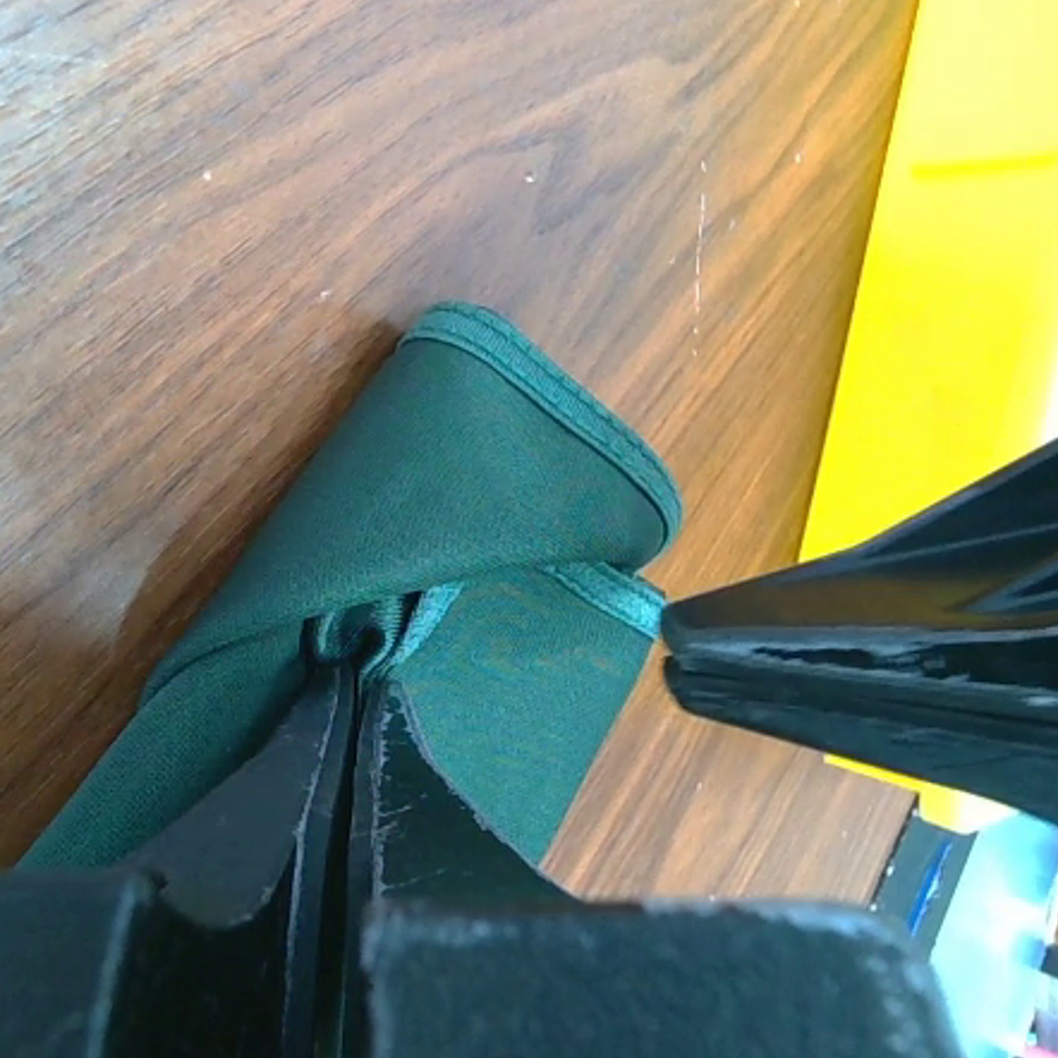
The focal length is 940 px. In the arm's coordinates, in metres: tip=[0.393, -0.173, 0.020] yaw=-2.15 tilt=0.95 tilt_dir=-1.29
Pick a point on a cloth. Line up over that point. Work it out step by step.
Cloth: at (460, 539)
Going straight down, the gripper lands at: (318, 679)
Error right in the picture ≈ 0.004 m
Error up in the picture ≈ 0.027 m
Picture right, in the arm's axes = (cos(yaw), sin(yaw)) = (cos(-2.15), sin(-2.15)) = (-0.547, -0.837)
Picture up, in the arm's axes = (-sin(yaw), cos(yaw)) = (0.837, -0.547)
Move = error right × picture right + error up × picture up = 0.004 × (-0.547, -0.837) + 0.027 × (0.837, -0.547) = (0.020, -0.018) m
Target = tip + move = (0.393, -0.173) + (0.020, -0.018) = (0.413, -0.191) m
Length of the move = √(0.020² + (-0.018)²) = 0.027 m
Lined up already (within 0.02 m)? 0.027 ≥ 0.02, so no
